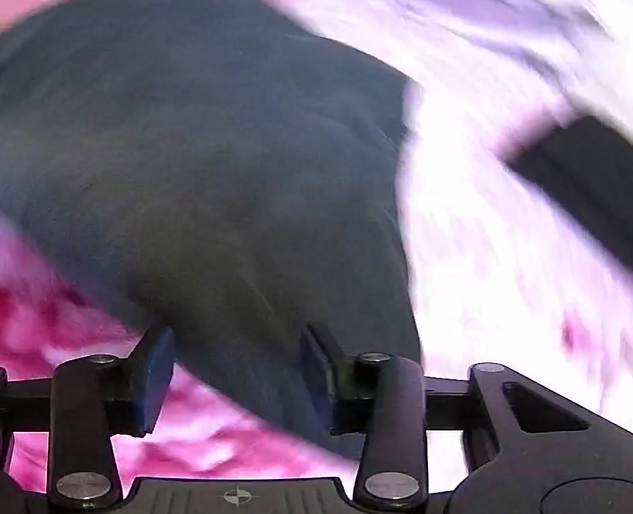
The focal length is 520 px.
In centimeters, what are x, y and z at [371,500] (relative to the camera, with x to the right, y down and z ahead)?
(0.8, 3.0, 5.9)

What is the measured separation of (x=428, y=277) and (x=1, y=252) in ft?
0.68

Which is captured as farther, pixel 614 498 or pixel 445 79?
pixel 445 79

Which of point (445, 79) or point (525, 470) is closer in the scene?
point (525, 470)

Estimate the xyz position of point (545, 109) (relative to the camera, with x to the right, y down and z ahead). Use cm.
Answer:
(33.6, -19.9, 67.3)

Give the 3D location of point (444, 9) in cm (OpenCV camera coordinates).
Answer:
(23.3, -41.4, 80.0)

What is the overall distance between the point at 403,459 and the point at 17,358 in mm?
144

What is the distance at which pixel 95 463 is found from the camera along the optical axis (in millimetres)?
59

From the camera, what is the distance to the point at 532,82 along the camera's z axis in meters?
0.76

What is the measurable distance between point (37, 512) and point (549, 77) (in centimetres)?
97.7

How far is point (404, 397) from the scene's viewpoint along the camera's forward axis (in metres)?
0.08

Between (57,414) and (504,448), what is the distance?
0.07 metres

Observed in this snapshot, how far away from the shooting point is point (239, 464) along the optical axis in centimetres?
15.5

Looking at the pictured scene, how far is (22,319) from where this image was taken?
152 millimetres

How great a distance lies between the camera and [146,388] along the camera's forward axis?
0.09m

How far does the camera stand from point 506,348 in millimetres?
261

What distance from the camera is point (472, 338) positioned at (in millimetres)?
256

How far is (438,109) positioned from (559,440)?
1.534 feet

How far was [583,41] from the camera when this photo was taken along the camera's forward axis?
815mm

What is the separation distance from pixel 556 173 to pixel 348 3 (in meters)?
0.40
